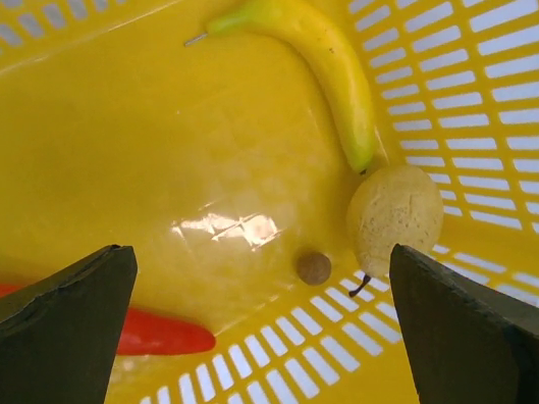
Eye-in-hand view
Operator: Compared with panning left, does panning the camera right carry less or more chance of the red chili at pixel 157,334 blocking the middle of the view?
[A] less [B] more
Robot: A
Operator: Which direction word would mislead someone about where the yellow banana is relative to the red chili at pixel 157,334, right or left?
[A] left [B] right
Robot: A
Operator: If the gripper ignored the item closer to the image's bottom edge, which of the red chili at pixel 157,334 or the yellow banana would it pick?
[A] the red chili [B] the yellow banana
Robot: B
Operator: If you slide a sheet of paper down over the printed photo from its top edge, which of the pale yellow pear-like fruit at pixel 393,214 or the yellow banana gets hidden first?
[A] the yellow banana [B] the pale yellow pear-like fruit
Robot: A
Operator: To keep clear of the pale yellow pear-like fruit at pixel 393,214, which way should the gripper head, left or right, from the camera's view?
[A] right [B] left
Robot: B
